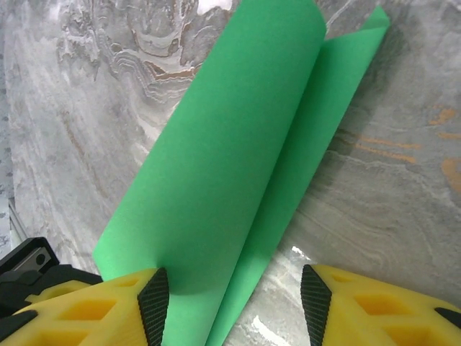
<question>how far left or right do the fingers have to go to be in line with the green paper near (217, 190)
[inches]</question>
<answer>0.2 left</answer>
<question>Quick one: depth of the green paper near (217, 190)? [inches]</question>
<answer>3.3</answer>
